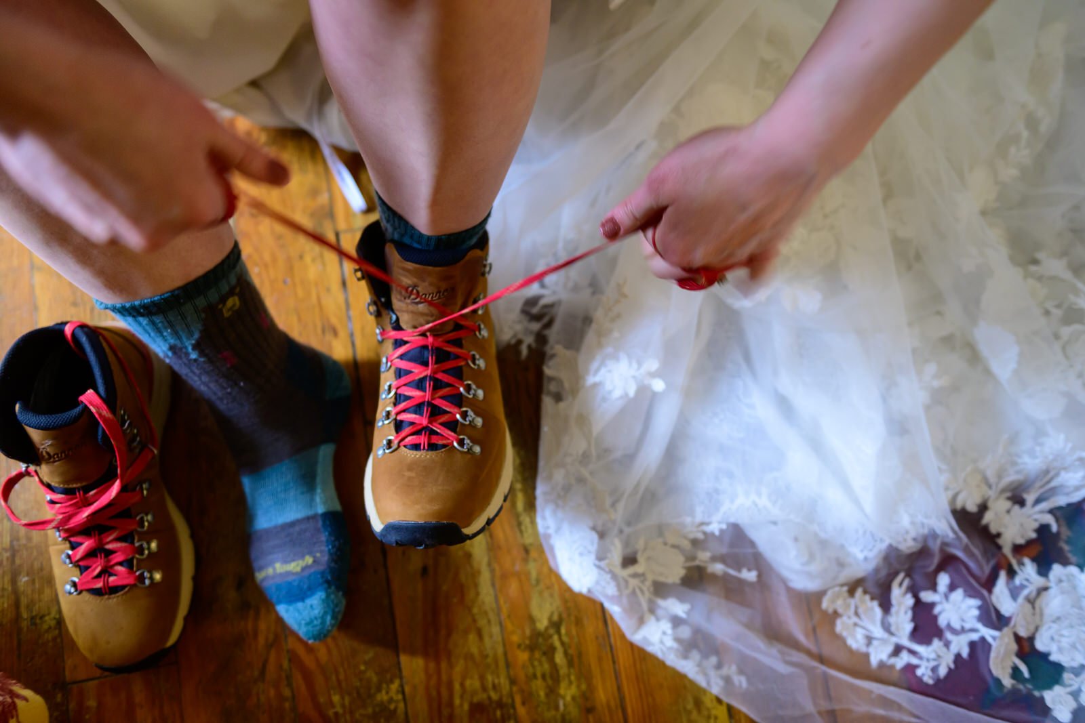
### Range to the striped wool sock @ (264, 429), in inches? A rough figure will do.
21 inches

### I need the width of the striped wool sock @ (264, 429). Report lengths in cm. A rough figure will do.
9 centimeters

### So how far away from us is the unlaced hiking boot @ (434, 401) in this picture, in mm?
492 millimeters

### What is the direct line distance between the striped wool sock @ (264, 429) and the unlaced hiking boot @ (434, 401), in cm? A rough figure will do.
14 centimeters

